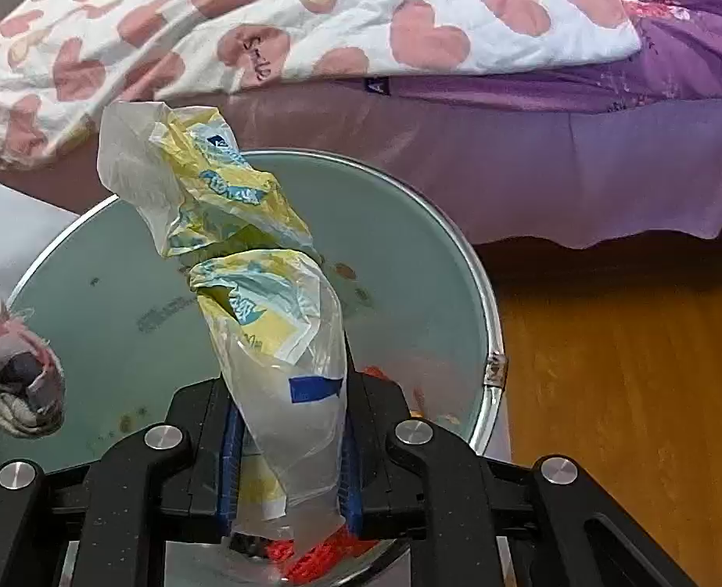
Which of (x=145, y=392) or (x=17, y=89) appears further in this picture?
(x=17, y=89)

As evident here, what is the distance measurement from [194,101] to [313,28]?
0.653ft

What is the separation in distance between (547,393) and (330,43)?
0.638 m

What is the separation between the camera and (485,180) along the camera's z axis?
2.254 ft

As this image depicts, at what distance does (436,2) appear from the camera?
575mm

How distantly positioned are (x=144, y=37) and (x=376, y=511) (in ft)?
2.443

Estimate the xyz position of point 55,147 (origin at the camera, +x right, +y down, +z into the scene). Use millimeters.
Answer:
(-486, -225, 637)

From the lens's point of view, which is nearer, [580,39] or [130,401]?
[130,401]

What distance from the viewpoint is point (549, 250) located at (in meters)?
0.888

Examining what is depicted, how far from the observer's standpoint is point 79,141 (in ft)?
2.074

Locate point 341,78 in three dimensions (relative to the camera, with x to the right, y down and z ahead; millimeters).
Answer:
(-20, -276, 583)

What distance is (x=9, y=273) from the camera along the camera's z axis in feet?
0.688

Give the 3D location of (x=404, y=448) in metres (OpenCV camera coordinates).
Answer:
(0.008, 0.027, 0.081)

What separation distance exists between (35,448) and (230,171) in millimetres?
171

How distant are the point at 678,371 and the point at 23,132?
1.242 meters

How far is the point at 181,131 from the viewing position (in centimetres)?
10.6

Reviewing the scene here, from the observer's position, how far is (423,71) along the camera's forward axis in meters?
0.566

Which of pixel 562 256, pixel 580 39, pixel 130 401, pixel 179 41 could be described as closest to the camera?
pixel 130 401

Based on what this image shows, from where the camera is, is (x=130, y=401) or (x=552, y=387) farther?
(x=552, y=387)

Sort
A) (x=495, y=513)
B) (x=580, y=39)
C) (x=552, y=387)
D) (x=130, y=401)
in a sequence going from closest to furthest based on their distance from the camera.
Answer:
(x=495, y=513) → (x=130, y=401) → (x=580, y=39) → (x=552, y=387)

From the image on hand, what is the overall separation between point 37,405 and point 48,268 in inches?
4.86

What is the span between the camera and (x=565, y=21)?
1.733 ft

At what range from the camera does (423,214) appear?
0.664 feet
